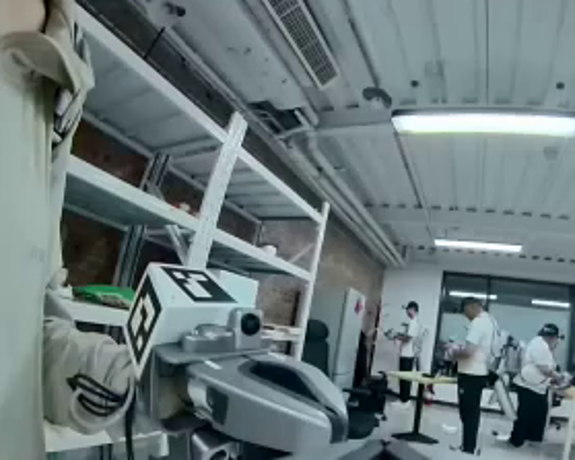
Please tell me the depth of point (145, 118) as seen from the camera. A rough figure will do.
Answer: 136cm
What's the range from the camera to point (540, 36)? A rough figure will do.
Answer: 122cm
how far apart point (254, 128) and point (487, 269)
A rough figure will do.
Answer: 382cm
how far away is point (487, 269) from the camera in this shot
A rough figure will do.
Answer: 400cm
